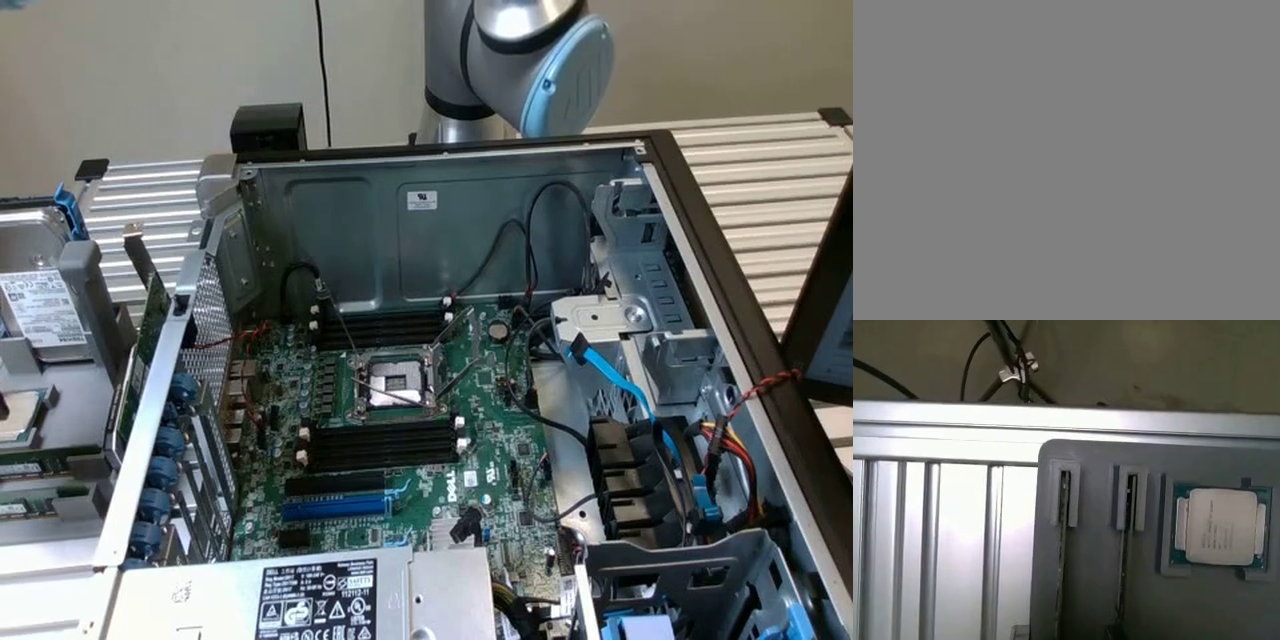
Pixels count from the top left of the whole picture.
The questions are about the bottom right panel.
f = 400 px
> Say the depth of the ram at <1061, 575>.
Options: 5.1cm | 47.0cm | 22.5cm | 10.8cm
22.5cm
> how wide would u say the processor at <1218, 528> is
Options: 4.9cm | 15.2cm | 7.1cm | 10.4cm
4.9cm
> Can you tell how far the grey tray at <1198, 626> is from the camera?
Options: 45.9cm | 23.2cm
23.2cm
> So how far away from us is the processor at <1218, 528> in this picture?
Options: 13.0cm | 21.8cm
21.8cm
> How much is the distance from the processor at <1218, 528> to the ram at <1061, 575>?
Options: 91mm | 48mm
91mm
